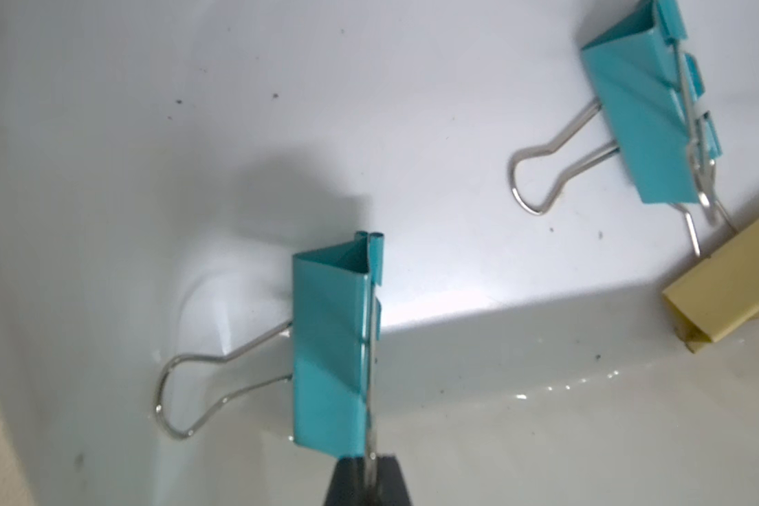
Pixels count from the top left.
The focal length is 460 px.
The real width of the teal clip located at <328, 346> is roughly 0.9 in.
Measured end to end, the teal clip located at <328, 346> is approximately 2.1 in.
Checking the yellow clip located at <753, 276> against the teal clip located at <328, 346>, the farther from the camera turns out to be the yellow clip.
